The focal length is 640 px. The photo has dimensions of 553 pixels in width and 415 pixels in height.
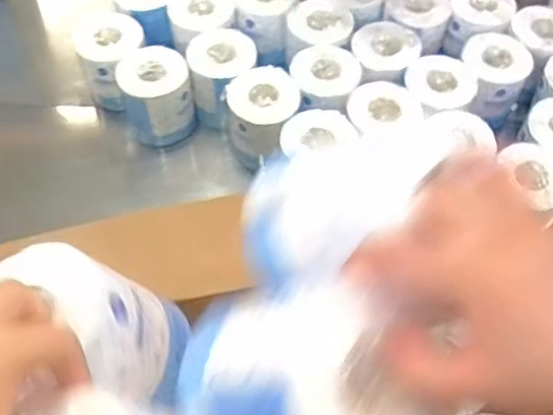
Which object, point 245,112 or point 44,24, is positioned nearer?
point 245,112

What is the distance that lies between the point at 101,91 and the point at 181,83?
7.04 inches

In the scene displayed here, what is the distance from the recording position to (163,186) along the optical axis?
38.96 inches

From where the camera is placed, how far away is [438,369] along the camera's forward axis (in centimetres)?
28.2

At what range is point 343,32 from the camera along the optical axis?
94.9 cm

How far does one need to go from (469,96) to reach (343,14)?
0.739ft

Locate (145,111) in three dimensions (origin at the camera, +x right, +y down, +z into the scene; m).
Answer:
(-0.183, -0.135, 0.897)

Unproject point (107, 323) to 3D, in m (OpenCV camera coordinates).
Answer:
(-0.093, 0.064, 0.351)

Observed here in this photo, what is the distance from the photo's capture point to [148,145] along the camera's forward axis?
98.2 cm

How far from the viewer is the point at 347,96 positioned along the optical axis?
88.8cm

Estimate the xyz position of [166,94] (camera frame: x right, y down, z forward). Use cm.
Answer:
(-15.3, -15.7, 89.6)

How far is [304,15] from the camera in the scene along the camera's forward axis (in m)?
0.972

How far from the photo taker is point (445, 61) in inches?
36.27

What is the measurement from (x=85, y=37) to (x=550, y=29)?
0.688 metres

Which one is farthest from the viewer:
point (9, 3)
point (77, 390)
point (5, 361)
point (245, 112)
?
point (9, 3)

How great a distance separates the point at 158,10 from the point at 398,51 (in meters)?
0.370

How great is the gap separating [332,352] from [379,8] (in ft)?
2.713

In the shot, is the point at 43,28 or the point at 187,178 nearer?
the point at 187,178

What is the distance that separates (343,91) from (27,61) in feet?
2.214

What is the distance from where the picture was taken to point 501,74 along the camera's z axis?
0.924 m

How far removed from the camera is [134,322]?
1.230 feet

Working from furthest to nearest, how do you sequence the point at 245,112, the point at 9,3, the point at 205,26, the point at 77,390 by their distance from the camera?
1. the point at 9,3
2. the point at 205,26
3. the point at 245,112
4. the point at 77,390

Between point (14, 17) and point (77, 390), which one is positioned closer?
point (77, 390)
